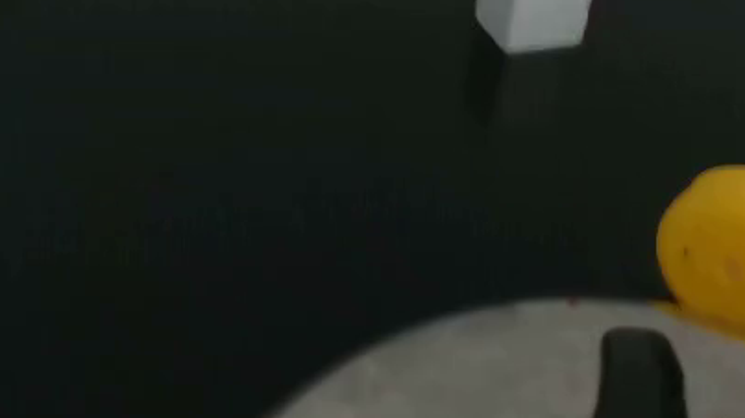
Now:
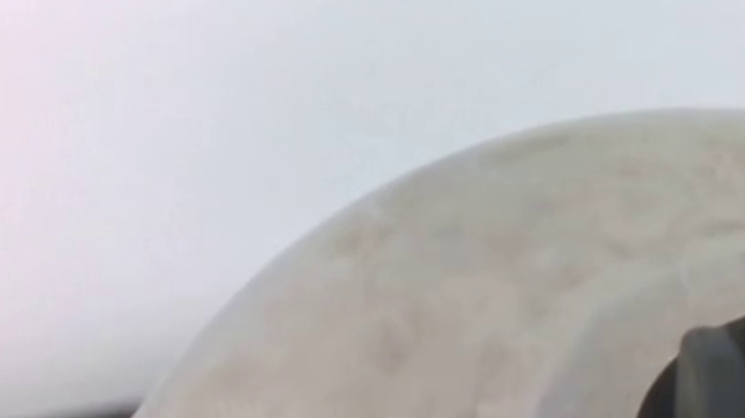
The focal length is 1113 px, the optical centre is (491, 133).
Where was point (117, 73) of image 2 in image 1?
out of view
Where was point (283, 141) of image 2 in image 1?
out of view
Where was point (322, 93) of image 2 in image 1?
out of view
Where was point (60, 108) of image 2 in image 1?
out of view
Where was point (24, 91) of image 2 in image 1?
out of view
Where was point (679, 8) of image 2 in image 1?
out of view
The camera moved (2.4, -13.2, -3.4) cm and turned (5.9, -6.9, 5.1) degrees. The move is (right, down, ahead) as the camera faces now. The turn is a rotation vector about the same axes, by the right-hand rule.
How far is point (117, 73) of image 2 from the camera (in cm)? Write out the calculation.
In image 1: out of view, so can't triangulate
Estimated depth ≈ 41.8 cm
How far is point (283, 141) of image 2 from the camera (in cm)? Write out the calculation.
In image 1: out of view, so can't triangulate
Estimated depth ≈ 44.2 cm
